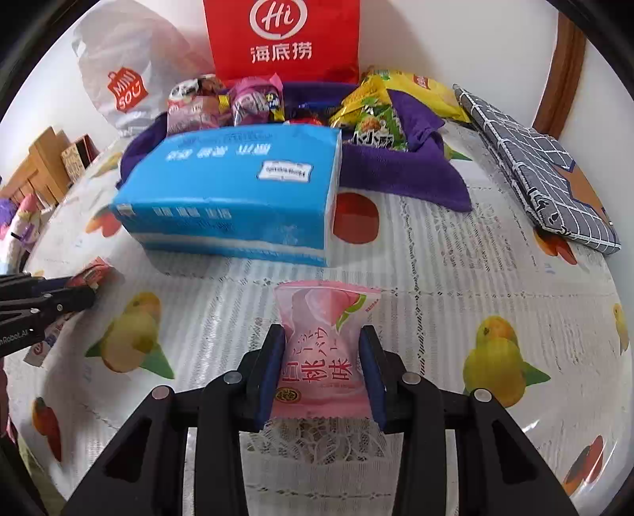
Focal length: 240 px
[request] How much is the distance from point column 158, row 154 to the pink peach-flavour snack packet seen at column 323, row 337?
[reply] 173 mm
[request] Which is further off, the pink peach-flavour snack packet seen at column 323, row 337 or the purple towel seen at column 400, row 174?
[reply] the purple towel
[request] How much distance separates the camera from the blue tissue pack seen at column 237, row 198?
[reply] 112 mm
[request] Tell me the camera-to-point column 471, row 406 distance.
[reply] 60 mm
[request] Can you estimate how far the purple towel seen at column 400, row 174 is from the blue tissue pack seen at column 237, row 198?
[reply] 132 mm
